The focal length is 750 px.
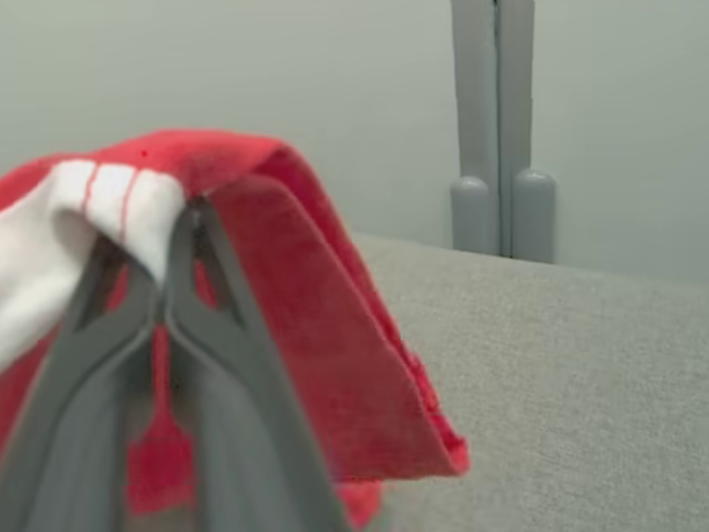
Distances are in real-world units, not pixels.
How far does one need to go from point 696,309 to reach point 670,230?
349mm

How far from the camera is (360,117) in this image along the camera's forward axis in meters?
0.818

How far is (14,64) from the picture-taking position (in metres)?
0.925

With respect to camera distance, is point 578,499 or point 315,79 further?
point 315,79

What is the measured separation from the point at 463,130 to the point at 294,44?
190mm

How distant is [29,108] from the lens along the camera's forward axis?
0.969 m

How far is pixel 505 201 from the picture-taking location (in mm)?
836

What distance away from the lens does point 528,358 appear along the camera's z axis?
0.447 m

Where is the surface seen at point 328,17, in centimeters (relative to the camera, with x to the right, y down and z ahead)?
(-2.1, -25.1, 75.7)

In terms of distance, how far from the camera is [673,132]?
747 millimetres

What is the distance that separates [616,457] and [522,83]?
443mm

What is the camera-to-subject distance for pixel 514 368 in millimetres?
441

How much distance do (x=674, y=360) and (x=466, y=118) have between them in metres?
0.392

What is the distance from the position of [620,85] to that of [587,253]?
188 millimetres

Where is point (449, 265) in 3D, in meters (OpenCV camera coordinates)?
(0.058, -0.002, 0.523)

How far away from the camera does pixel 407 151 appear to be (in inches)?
32.61

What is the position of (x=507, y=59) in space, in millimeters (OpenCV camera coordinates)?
(140, -194, 743)

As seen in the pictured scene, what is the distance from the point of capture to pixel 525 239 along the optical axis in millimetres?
849

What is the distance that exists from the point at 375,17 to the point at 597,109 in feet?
0.704
